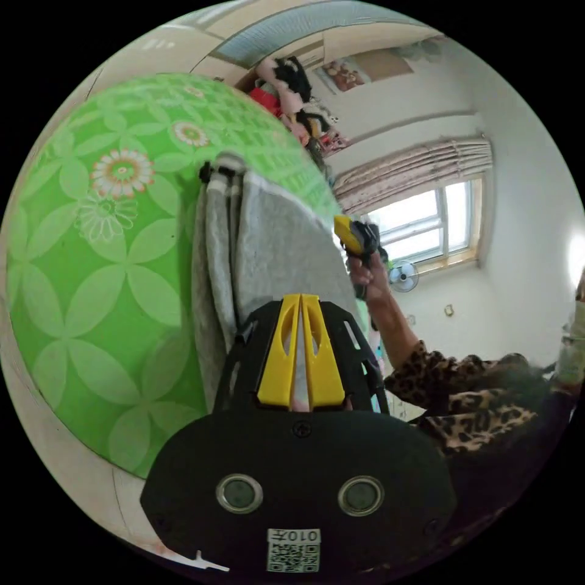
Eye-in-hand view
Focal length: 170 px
<question>Give the depth of point (442,336) relative to the camera. I need it in feet. Leave out the unit.</question>
<answer>8.2</answer>
<question>Tell me how far it is between point (184,378) and point (234,158). I need it in feet. Leave out the unit.</question>
<answer>1.0</answer>
<question>is point (184,378) closer than 0.84 feet to the camera
Write 1 for yes and 0 for no.</question>
<answer>1</answer>
